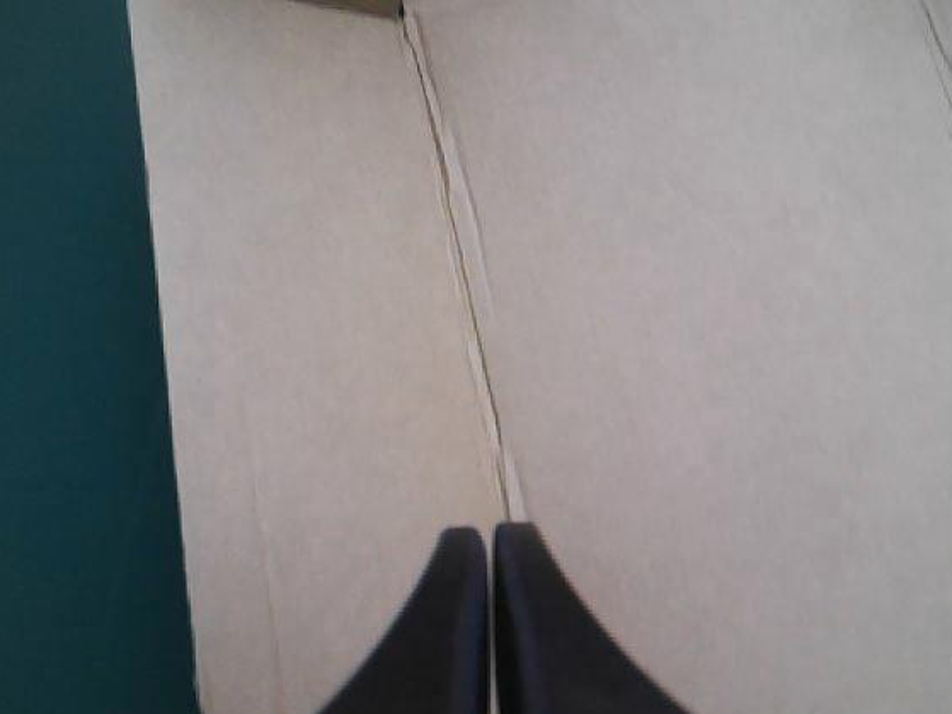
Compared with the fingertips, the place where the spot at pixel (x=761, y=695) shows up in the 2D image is lower.
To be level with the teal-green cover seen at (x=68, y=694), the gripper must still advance 4.5 in.
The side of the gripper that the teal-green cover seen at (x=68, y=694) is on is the left.
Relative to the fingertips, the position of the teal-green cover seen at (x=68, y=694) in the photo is lower.
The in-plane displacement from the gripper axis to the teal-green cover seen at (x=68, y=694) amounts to 5.1 in left and 4.7 in down.
